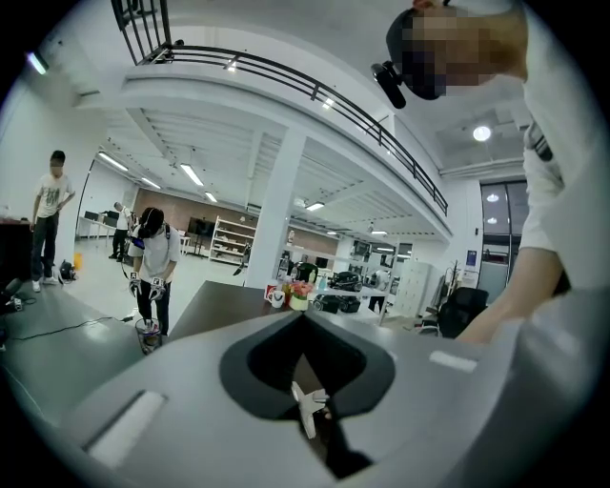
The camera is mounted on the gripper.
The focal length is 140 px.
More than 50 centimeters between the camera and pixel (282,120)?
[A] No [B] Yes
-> B
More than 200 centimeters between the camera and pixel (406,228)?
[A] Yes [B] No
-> A
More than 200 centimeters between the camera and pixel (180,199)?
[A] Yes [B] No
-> A
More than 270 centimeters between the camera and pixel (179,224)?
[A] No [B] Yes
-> B
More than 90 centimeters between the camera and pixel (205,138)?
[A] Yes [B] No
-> A
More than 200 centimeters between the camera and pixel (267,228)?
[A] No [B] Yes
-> A
